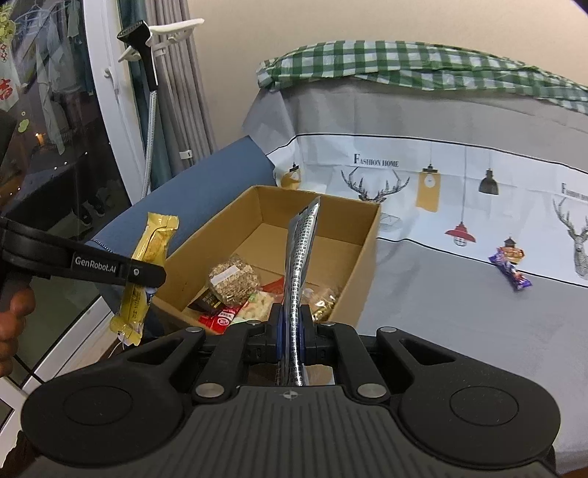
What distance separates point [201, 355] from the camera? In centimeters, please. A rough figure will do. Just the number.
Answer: 8
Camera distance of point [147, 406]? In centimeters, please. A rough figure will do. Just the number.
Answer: 5
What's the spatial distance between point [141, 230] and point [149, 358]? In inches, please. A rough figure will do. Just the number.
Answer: 17
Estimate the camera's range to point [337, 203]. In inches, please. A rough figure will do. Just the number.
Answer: 20
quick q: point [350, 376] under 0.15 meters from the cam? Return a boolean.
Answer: True
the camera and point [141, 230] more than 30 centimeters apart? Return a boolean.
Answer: True
